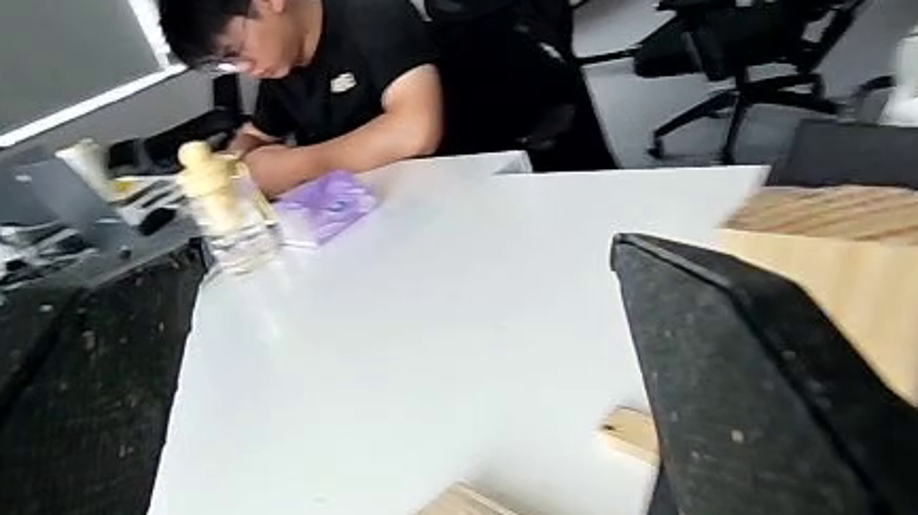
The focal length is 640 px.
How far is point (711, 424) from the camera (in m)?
0.072
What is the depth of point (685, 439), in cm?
7.8
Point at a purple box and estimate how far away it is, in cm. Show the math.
Pixel: (331, 202)
Opposite edges: (282, 234), (359, 182)
Size in the image = sqrt((359 - 282)**2 + (234 - 182)**2) = 93 px
Real size ~ 13.1 cm
Distance from the camera = focal length * real size / size in the image = 640 * 13.1 / 93 = 90.2 cm
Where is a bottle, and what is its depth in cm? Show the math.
Pixel: (236, 223)
Opposite edges: (197, 143), (257, 264)
Size in the image = sqrt((257 - 197)**2 + (264 - 143)**2) = 135 px
Real size ~ 18.0 cm
Distance from the camera = focal length * real size / size in the image = 640 * 18.0 / 135 = 85.3 cm
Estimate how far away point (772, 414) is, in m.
0.061
